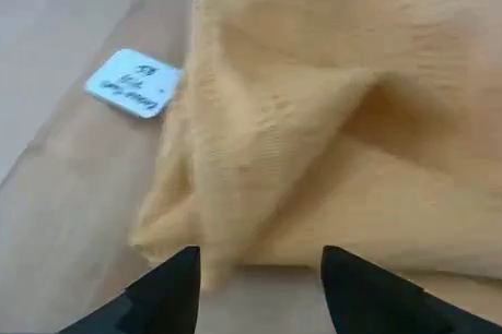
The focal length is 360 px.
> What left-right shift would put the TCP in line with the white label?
62 mm to the left.
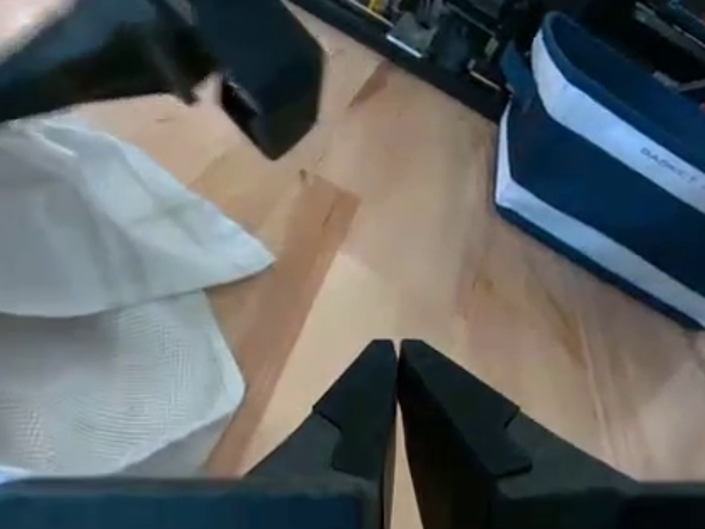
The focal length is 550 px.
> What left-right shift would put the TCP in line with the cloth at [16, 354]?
121 mm to the left.
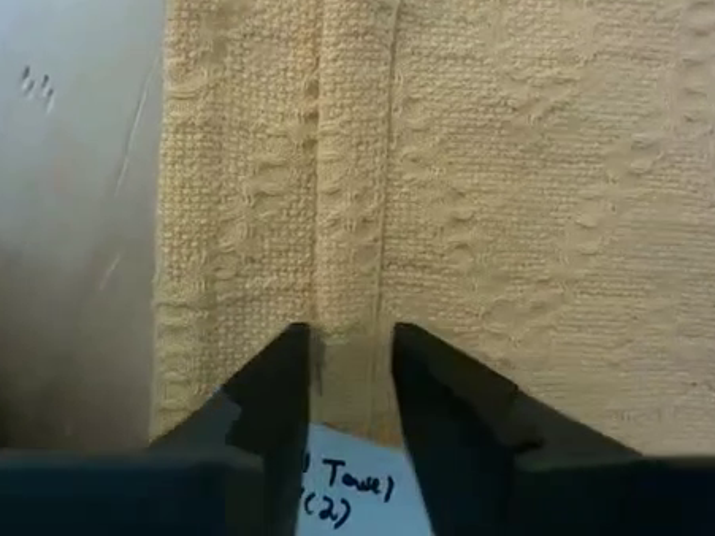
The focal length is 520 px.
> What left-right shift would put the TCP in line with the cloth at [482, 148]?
26 mm to the right.
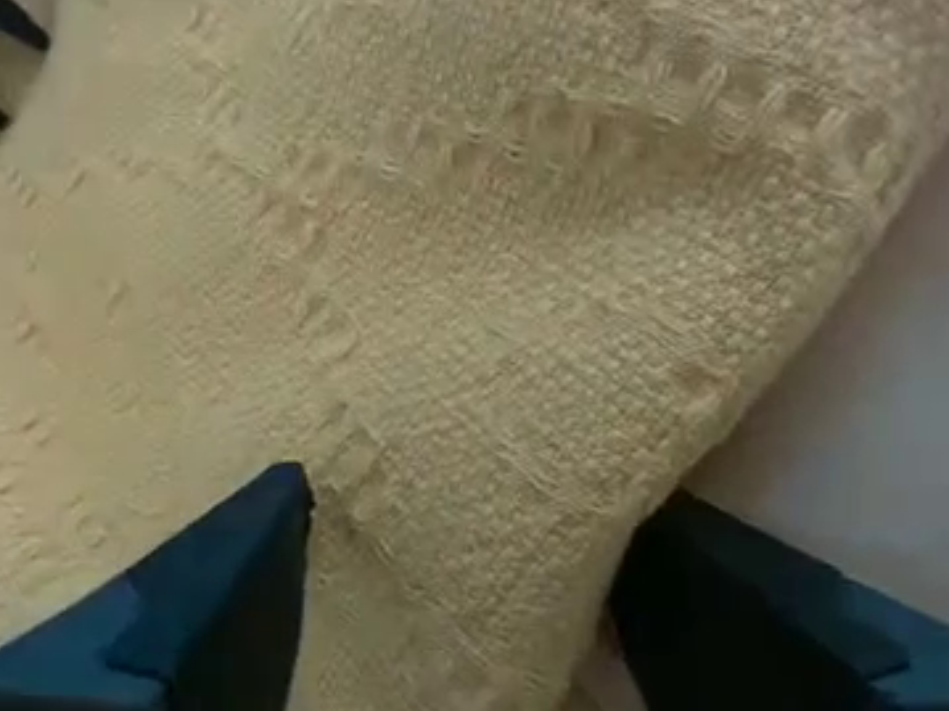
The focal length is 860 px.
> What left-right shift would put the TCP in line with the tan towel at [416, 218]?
8 mm to the left.
